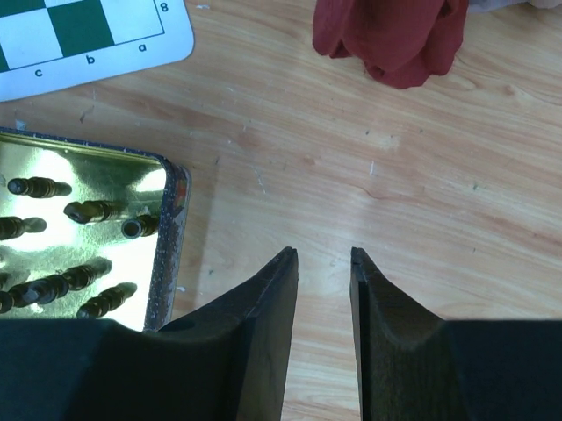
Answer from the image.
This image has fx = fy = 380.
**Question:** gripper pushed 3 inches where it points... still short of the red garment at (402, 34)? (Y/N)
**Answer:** Y

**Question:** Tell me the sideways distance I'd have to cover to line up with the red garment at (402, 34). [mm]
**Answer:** right by 38

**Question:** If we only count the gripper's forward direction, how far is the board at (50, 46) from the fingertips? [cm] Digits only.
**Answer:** 18.5

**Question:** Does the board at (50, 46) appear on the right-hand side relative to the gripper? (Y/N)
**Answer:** N

